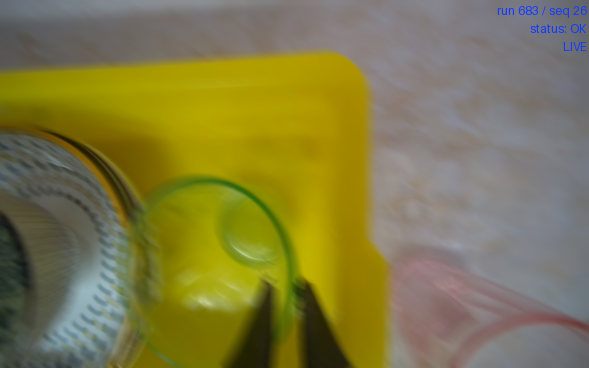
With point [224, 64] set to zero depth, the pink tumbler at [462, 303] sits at 3.1 inches.
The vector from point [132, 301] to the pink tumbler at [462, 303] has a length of 9.2 inches.
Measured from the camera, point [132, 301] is 3.8 inches away.
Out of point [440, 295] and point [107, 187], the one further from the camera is point [440, 295].
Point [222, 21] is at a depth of 7.7 inches.
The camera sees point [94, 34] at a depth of 8.2 inches.
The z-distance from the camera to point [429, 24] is 6.9 inches.
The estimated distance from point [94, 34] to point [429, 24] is 12.5 inches.
